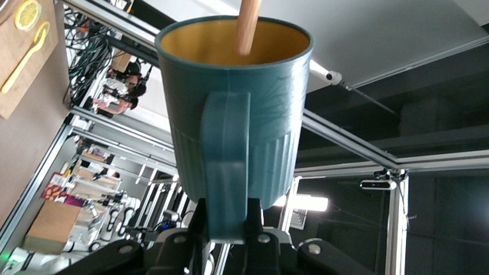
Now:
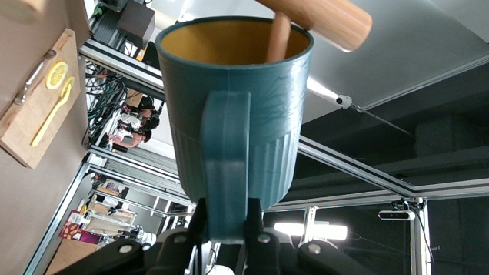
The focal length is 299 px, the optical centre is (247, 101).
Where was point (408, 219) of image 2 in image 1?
[389, 188]
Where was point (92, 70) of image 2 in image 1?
[72, 21]
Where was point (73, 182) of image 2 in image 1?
[55, 143]
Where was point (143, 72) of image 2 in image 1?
[127, 23]
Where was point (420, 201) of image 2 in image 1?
[401, 172]
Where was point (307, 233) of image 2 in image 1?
[289, 204]
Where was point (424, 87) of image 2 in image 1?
[413, 68]
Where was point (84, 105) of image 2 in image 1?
[63, 59]
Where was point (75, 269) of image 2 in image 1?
on the gripper
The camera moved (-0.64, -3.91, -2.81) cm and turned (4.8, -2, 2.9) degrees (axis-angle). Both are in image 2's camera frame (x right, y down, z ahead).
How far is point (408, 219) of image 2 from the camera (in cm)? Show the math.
Same point in image 1: (389, 188)
Lens distortion: small
With the camera's turn undone = (389, 188) rotated by (-4.8, 2, -2.9) degrees = (411, 210)
Shift in y = 210 - 219 = -9 px, too small to triangulate
Depth ≈ 100.0 cm
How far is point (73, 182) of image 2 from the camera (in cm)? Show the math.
Same point in image 1: (55, 143)
Lens distortion: small
With the camera's turn undone = (55, 143) rotated by (-4.8, 2, -2.9) degrees = (69, 177)
Shift in y = 177 - 182 = -5 px, too small to triangulate
Depth ≈ 206.6 cm
